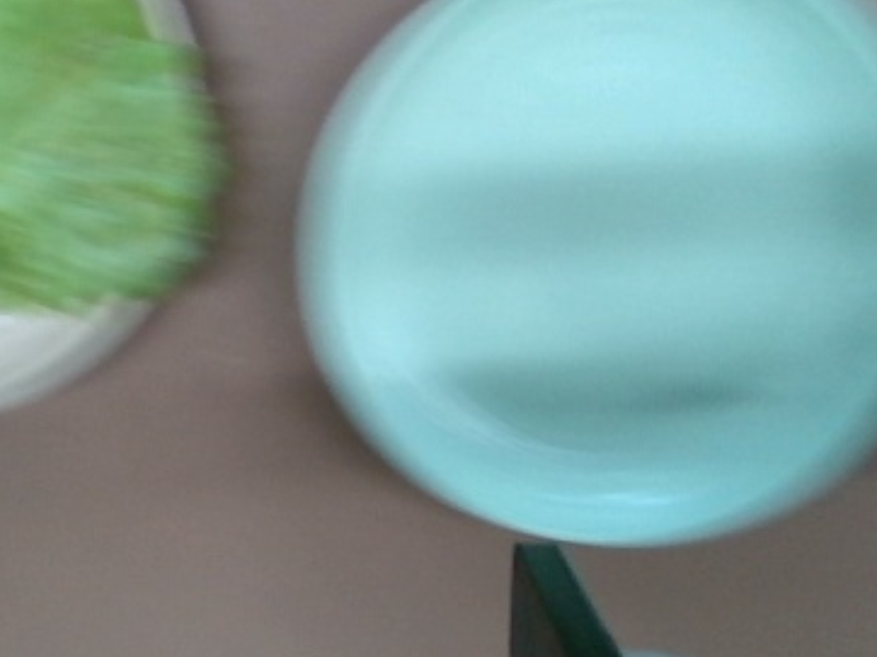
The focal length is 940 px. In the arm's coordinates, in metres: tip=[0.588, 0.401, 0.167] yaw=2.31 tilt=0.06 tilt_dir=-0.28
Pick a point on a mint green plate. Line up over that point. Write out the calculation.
Mint green plate: at (638, 231)
Where the gripper would land: (299, 319)
Offset right in the picture ≈ 0.116 m
Offset up in the picture ≈ 0.031 m
Picture right, in the arm's axes = (cos(yaw), sin(yaw)) = (cos(2.31), sin(2.31)) = (-0.674, 0.739)
Picture up, in the arm's axes = (-sin(yaw), cos(yaw)) = (-0.739, -0.674)
Move = offset right × picture right + offset up × picture up = 0.116 × (-0.674, 0.739) + 0.031 × (-0.739, -0.674) = (-0.101, 0.065) m
New position = tip + move = (0.588, 0.401) + (-0.101, 0.065) = (0.487, 0.466) m
Length of the move = √((-0.101)² + 0.065²) = 0.120 m
Lined up to begin with (within 0.02 m)? 0.120 ≥ 0.02, so no
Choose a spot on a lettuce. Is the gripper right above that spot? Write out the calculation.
Lettuce: at (30, 158)
Where the gripper would land: (299, 319)
Offset right in the picture ≈ -0.079 m
Offset up in the picture ≈ 0.061 m
Picture right, in the arm's axes = (cos(yaw), sin(yaw)) = (cos(2.31), sin(2.31)) = (-0.674, 0.739)
Picture up, in the arm's axes = (-sin(yaw), cos(yaw)) = (-0.739, -0.674)
Move = offset right × picture right + offset up × picture up = -0.079 × (-0.674, 0.739) + 0.061 × (-0.739, -0.674) = (0.008, -0.099) m
New position = tip + move = (0.588, 0.401) + (0.008, -0.099) = (0.596, 0.302) m
Length of the move = √(0.008² + (-0.099)²) = 0.099 m
Lined up (within 0.02 m)? 0.099 ≥ 0.02, so no
